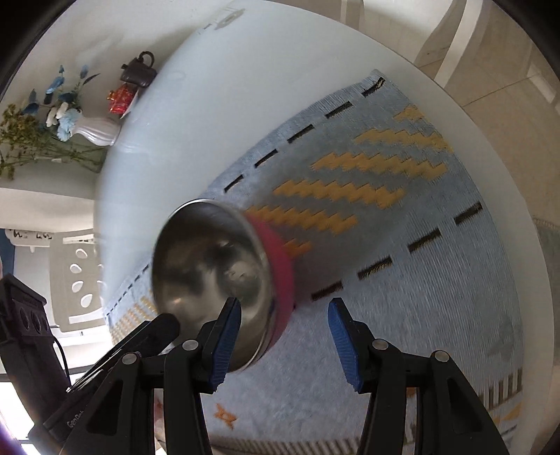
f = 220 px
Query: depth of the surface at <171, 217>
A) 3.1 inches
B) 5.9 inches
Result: B
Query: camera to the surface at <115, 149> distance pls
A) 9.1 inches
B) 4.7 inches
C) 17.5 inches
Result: C
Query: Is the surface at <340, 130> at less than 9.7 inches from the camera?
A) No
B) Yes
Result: B
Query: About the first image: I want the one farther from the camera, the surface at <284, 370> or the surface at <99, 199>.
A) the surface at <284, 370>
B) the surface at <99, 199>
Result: B
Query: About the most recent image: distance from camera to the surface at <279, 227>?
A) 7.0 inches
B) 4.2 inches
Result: A
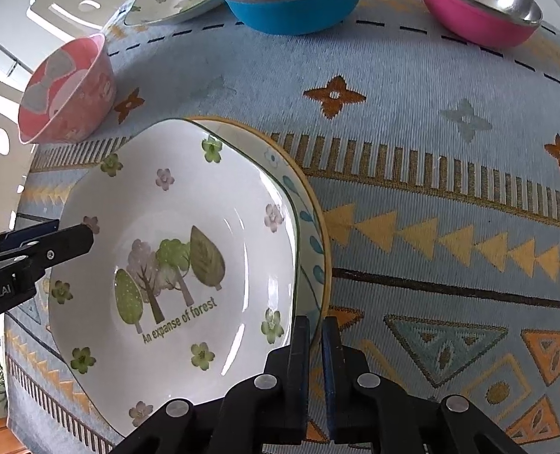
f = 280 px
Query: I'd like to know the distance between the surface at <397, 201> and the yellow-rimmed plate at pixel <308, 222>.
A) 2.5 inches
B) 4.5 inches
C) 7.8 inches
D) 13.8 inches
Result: A
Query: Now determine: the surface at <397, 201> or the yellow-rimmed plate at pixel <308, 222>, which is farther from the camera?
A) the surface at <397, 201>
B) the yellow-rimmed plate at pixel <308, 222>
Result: A
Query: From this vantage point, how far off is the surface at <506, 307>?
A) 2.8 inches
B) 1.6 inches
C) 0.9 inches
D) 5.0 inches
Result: D
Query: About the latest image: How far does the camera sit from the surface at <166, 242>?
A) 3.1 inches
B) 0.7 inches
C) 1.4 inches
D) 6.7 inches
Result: D
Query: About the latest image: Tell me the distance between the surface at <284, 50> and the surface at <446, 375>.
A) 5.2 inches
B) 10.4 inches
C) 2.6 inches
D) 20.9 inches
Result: B
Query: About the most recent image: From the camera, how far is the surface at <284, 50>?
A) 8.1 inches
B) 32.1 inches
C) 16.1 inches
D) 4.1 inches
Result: A
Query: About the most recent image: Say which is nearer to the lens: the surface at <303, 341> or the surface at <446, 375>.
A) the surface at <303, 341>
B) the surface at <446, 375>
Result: A
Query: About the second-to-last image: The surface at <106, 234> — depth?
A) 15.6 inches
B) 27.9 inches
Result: A
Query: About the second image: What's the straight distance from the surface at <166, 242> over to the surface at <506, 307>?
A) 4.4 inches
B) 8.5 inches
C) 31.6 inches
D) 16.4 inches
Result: B
